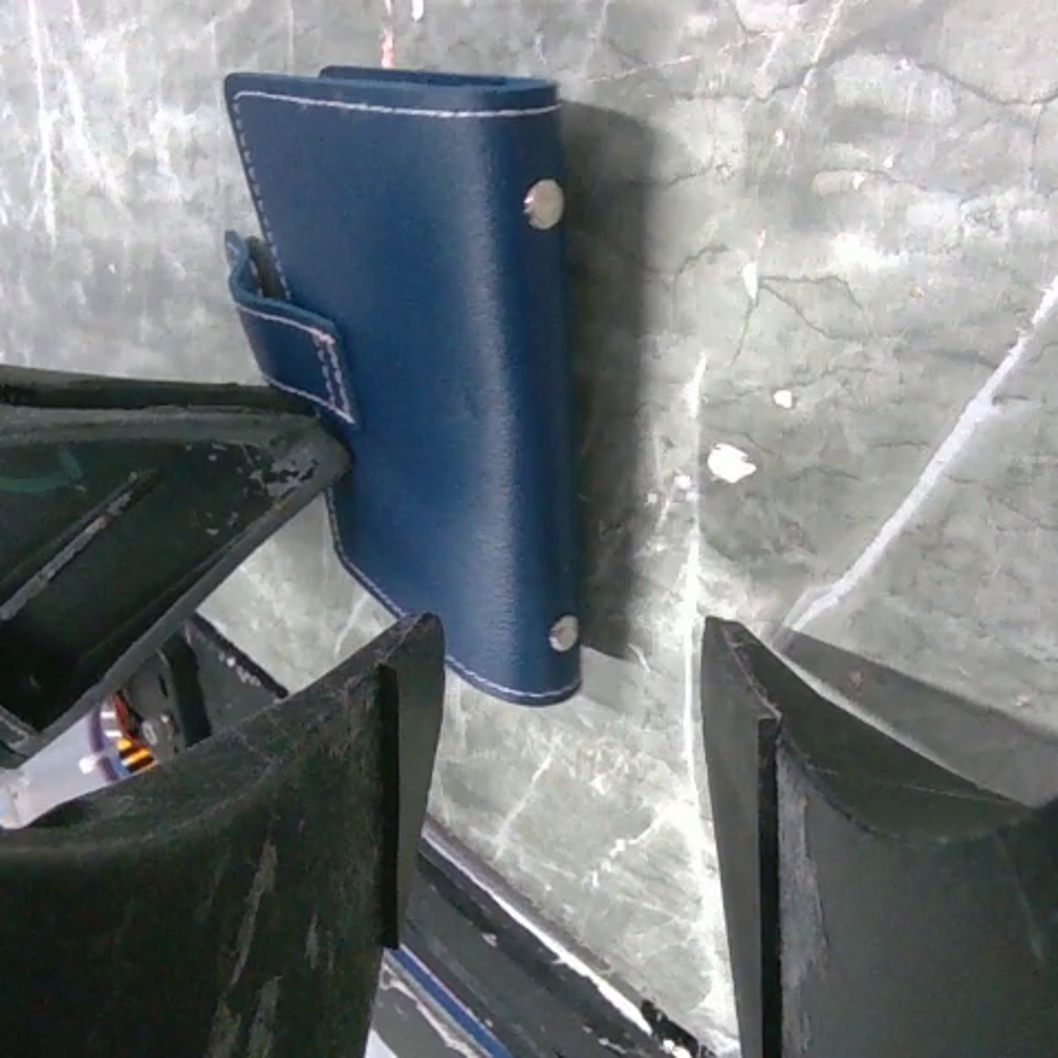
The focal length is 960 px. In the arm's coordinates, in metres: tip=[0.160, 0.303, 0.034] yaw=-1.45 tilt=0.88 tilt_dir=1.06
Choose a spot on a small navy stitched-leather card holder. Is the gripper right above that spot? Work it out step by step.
Small navy stitched-leather card holder: at (400, 276)
Spot straight below the gripper: (677, 591)
Offset right in the picture ≈ -0.038 m
Offset up in the picture ≈ 0.052 m
Picture right, in the arm's axes = (cos(yaw), sin(yaw)) = (cos(-1.45), sin(-1.45)) = (0.121, -0.993)
Picture up, in the arm's axes = (-sin(yaw), cos(yaw)) = (0.993, 0.121)
Move = offset right × picture right + offset up × picture up = -0.038 × (0.121, -0.993) + 0.052 × (0.993, 0.121) = (0.047, 0.044) m
New position = tip + move = (0.160, 0.303) + (0.047, 0.044) = (0.207, 0.347) m
Distance to move = √(0.047² + 0.044²) = 0.064 m
Lined up (within 0.02 m)? 0.064 ≥ 0.02, so no
